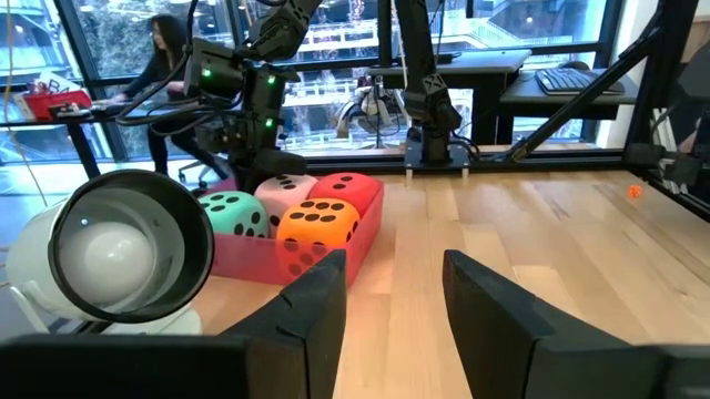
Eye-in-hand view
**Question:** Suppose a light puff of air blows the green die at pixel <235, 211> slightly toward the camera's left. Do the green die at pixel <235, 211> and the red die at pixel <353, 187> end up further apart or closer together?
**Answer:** further apart

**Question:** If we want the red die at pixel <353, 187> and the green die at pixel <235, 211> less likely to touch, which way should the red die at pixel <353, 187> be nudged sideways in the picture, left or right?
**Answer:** right

